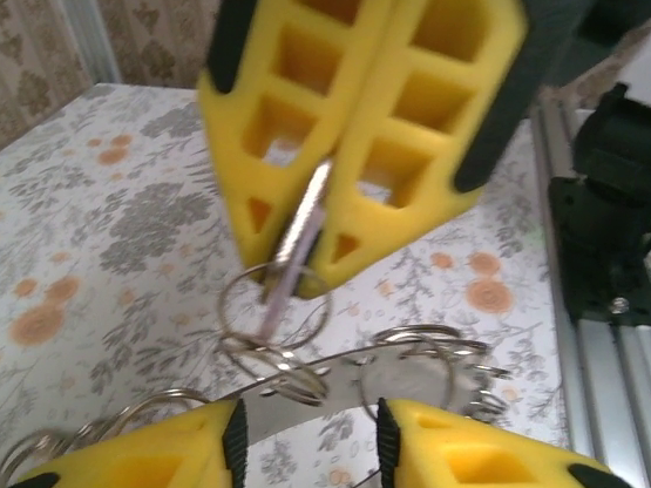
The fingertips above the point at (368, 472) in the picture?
yes
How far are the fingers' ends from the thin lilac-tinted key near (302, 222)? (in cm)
4.3
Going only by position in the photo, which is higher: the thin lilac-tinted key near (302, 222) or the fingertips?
the thin lilac-tinted key near (302, 222)
